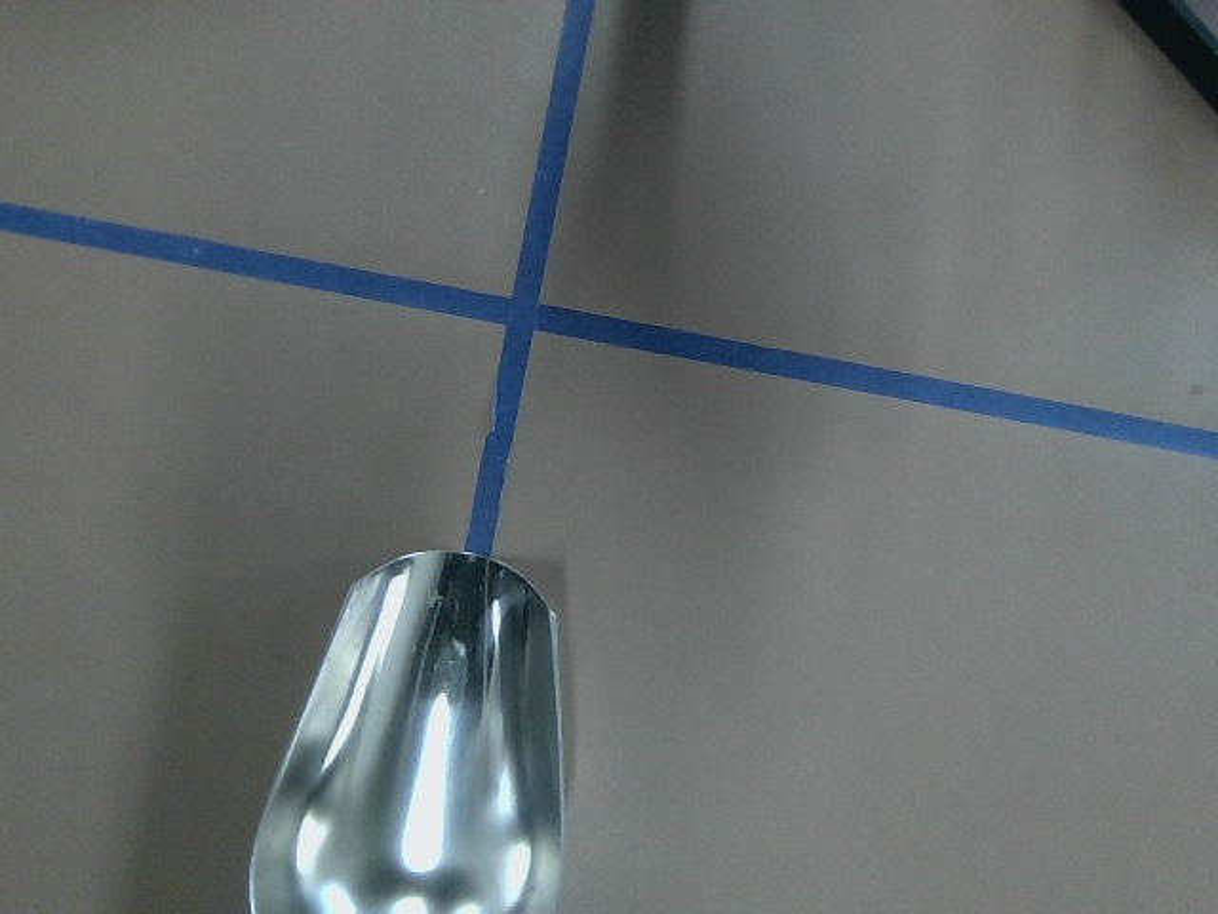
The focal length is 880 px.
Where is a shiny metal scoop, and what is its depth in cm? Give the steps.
Position in the image: (431, 762)
Endpoints: (294, 733), (560, 733)
Size in pixels = 560 - 294 = 266 px
Physical size ≈ 8.9 cm
Distance from the camera = focal length · physical size / size in pixels = 880 · 8.9 / 266 = 29.4 cm
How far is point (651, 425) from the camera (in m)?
0.324
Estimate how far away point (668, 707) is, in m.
0.324
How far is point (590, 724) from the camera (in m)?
0.322
